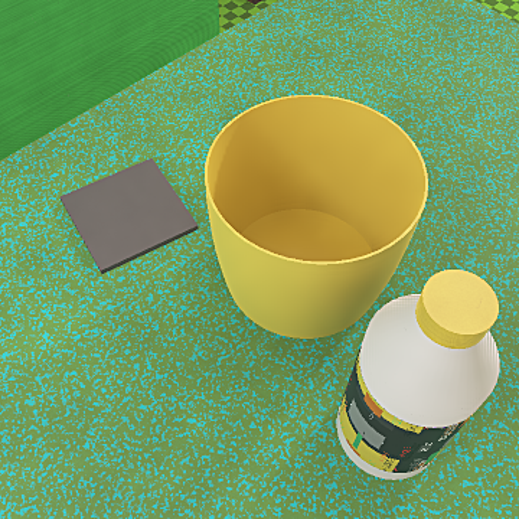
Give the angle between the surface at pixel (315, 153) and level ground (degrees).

85 deg

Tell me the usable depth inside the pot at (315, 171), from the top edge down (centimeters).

10.2 centimeters

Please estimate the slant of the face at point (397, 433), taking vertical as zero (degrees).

0 deg

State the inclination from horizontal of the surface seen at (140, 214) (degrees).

0 deg

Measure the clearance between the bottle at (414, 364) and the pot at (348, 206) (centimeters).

2.9 centimeters

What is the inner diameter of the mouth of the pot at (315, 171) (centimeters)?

12.3 centimeters

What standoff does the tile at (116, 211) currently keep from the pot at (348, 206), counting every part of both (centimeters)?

2.8 centimeters

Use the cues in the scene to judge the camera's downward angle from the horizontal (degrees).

56 deg

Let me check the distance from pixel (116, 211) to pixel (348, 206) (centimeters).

17.1 centimeters

